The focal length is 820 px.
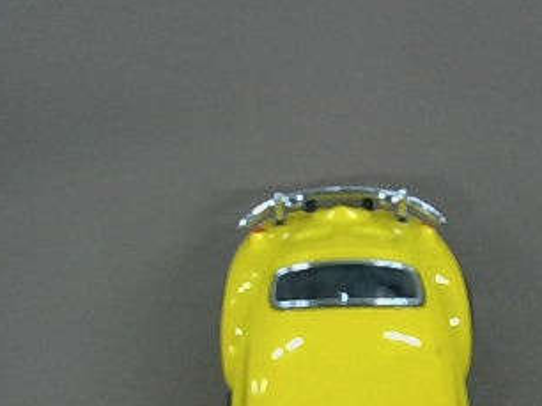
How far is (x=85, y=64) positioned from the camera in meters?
0.194

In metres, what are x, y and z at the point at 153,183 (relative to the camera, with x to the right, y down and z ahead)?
(-0.027, -0.004, 0.185)

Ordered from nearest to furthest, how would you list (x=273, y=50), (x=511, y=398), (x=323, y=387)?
(x=323, y=387) → (x=511, y=398) → (x=273, y=50)

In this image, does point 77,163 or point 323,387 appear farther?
point 77,163

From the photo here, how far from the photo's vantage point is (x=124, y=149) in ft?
0.616

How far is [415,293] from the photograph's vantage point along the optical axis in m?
0.149

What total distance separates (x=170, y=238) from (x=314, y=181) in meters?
0.034

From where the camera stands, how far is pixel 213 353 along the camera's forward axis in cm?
17.4

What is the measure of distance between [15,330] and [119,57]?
6.8cm

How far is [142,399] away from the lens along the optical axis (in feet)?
0.567

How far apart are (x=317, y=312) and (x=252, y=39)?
0.247 feet

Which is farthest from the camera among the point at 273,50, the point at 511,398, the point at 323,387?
the point at 273,50

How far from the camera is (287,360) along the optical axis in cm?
14.5

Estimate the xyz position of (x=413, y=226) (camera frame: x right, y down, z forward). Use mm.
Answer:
(28, 5, 162)

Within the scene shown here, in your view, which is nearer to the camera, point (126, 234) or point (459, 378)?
point (459, 378)

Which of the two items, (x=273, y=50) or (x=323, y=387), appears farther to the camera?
(x=273, y=50)

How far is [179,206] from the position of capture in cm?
18.3

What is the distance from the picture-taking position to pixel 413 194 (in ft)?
0.594

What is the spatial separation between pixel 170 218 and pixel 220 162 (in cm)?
1.7

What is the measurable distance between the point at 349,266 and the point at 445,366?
0.081 feet

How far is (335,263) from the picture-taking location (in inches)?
6.01

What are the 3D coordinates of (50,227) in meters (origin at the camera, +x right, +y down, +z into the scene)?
(-0.050, 0.006, 0.184)

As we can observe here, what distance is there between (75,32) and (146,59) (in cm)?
1.9
